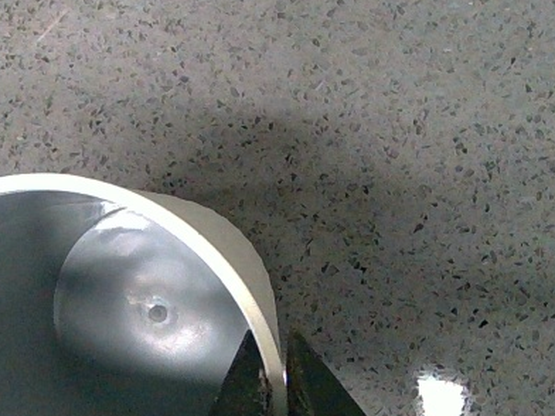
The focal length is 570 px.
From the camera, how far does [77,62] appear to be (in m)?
0.198

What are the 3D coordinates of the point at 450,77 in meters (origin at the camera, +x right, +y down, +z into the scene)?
(0.053, -0.041, 0.183)

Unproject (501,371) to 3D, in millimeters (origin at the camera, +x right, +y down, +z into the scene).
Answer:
(67, 50, 178)

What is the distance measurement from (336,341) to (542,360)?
0.061 metres

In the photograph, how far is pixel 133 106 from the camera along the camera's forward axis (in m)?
0.195

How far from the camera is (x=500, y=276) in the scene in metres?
0.179

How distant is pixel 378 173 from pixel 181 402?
3.69 inches

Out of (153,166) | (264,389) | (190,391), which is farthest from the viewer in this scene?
(153,166)

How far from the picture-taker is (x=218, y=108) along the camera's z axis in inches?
7.53

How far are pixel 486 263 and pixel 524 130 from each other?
4.2 centimetres

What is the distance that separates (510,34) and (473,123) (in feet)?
0.096

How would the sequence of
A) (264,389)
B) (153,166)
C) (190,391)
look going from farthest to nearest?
(153,166), (190,391), (264,389)

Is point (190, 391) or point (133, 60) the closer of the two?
point (190, 391)

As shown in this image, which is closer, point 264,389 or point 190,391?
point 264,389

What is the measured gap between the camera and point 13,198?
0.092 metres

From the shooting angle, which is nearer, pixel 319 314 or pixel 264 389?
pixel 264 389

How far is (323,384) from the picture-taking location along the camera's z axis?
0.275 ft

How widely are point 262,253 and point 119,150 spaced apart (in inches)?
2.45

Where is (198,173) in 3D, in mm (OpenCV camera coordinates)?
(-27, -12, 191)

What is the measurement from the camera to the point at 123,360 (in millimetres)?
170

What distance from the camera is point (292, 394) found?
0.083 meters

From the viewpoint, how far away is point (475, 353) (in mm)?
179

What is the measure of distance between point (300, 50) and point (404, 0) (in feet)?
0.117
